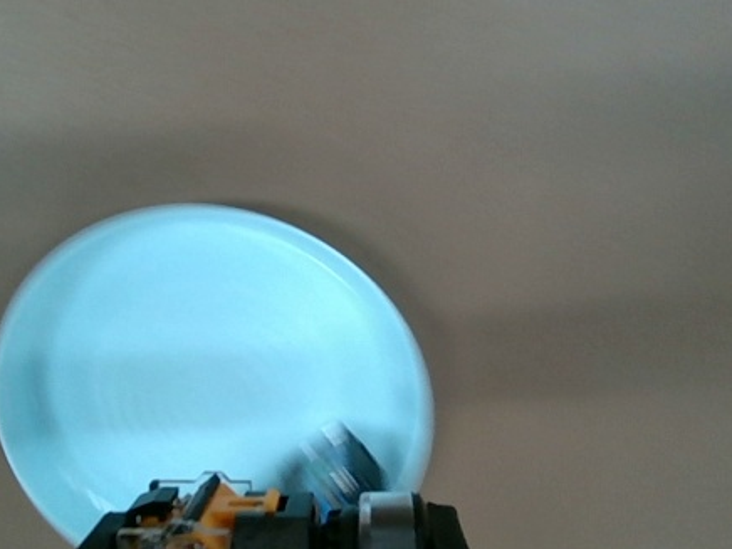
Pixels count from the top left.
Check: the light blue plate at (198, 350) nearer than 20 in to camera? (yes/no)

Yes.

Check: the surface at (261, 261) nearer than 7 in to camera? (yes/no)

No.

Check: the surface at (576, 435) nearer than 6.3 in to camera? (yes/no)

No.

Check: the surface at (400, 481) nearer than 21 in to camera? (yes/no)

Yes.

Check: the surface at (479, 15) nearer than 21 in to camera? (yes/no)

Yes.

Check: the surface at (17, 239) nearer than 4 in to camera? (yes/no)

No.

